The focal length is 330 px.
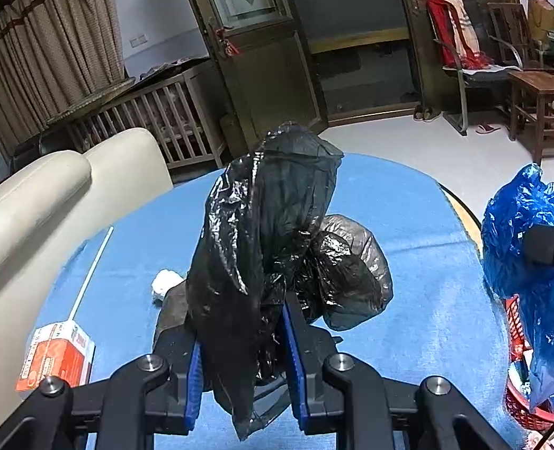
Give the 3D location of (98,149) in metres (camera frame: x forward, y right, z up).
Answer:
(0.944, -0.587, 0.251)

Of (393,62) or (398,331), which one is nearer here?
(398,331)

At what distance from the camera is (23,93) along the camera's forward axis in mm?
2722

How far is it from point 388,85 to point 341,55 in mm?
513

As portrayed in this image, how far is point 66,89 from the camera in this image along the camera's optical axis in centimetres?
271.3

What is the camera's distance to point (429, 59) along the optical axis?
7.419 ft

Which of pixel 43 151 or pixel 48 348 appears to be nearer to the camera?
pixel 48 348

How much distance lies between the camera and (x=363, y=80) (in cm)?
270.9

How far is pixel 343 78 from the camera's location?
2.714m

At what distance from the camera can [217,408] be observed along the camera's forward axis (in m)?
0.348

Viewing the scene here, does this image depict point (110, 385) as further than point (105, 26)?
No

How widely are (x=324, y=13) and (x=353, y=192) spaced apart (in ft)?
7.838

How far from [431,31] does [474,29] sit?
38.2 centimetres

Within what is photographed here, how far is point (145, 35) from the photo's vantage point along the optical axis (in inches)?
95.93

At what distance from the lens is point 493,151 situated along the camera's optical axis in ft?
5.924

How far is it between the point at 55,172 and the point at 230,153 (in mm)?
1833

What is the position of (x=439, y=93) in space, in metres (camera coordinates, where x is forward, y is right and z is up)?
(2.403, 1.430, 1.107)
